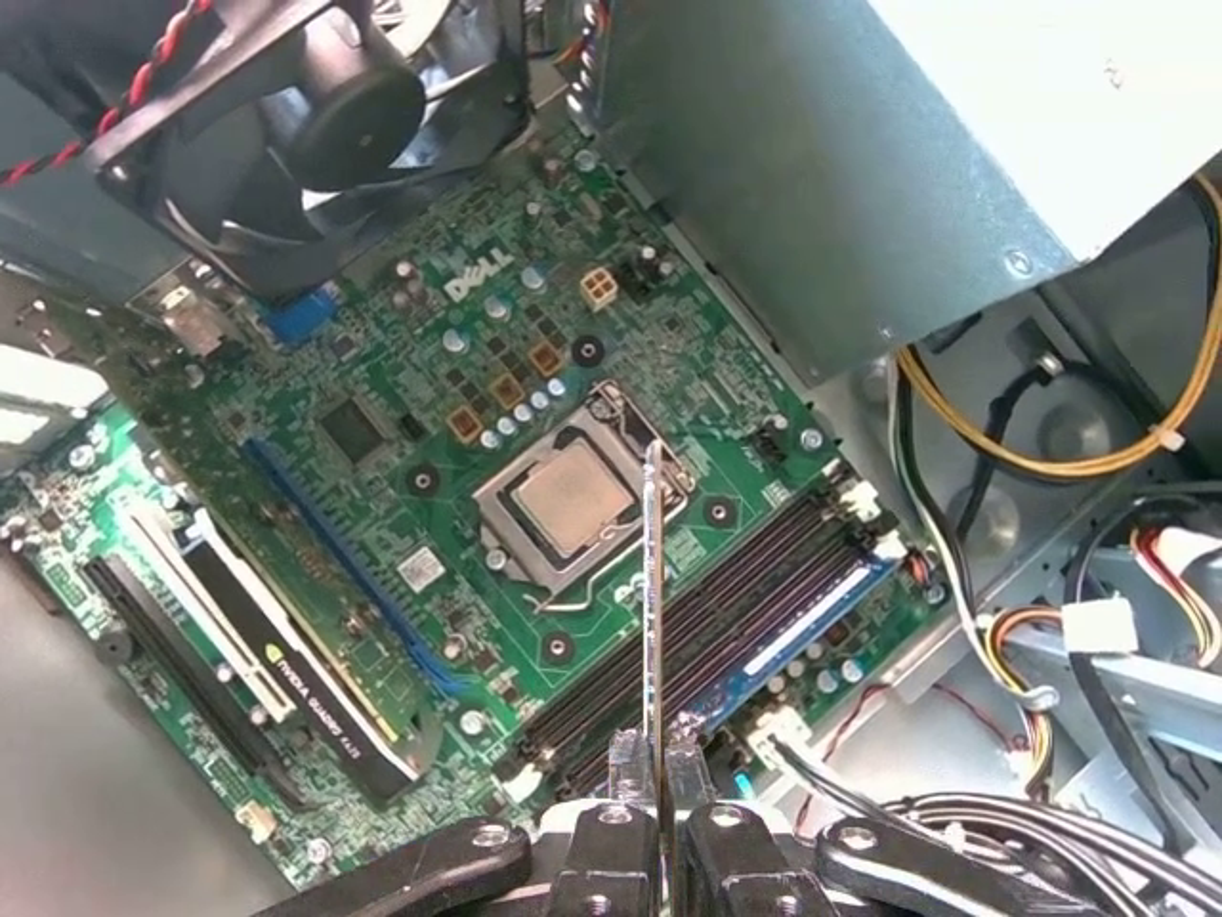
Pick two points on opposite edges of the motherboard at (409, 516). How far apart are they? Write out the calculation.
Physical size ≈ 26.0 cm
Edges: (89, 635), (784, 378)
Size in pixels = √((784 − 89)² + (635 − 378)²) = 741 px
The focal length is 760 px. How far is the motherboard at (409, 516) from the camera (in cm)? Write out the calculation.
Distance = focal length × physical size ÷ size in pixels = 760 × 26.0 ÷ 741 = 26.7 cm
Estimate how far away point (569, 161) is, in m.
0.280
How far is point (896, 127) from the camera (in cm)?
15.7
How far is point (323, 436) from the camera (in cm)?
26.7
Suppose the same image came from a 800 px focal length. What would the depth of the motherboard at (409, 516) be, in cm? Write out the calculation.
Distance = focal length × physical size ÷ size in pixels = 800 × 26.0 ÷ 741 = 28.1 cm
